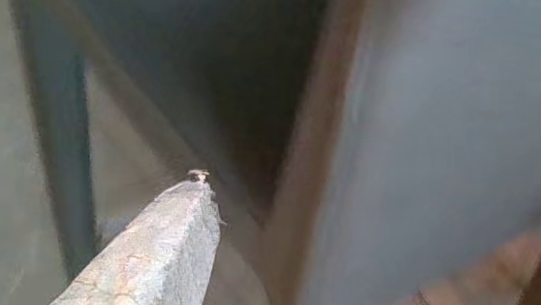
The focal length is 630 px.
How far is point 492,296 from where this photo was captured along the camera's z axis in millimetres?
1019

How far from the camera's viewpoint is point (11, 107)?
3.983 ft

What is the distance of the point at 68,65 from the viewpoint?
0.595 m

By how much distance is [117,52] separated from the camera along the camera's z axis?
1.452ft

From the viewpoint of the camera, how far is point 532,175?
33.2 cm

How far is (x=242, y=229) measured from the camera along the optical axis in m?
0.357

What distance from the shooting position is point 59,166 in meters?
0.658

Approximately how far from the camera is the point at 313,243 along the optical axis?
27.4cm

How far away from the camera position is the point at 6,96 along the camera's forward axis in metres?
1.230
